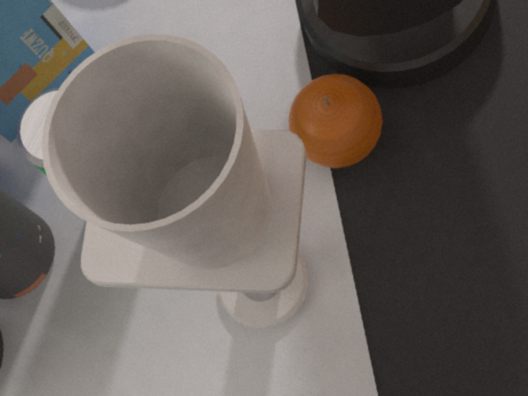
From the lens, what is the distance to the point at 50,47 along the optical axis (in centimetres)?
77.4

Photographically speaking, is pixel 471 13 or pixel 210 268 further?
pixel 471 13

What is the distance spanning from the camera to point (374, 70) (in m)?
0.73

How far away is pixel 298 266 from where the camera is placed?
72.5 centimetres

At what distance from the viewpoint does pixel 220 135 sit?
0.56 meters

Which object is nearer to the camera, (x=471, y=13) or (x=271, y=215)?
(x=271, y=215)

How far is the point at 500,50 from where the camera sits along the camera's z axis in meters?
0.75

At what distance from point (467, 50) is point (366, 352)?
0.21 meters

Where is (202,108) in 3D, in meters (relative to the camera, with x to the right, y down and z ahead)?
(-0.030, -0.044, 0.534)

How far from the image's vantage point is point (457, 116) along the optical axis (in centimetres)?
74.3

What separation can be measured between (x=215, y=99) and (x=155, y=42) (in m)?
0.05

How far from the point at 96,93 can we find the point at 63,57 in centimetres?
30.1

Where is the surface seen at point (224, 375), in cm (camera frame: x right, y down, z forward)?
(-2.6, 11.7, 72.1)

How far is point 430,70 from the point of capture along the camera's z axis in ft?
2.42

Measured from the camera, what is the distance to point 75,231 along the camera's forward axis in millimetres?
780

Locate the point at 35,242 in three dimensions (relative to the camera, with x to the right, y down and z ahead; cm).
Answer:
(-15.5, 3.0, 74.3)

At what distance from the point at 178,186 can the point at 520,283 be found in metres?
0.25

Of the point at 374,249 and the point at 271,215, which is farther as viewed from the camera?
the point at 374,249

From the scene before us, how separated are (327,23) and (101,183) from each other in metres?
0.21

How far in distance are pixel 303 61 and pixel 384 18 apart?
11.1 centimetres

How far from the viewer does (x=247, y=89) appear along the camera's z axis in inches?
30.89
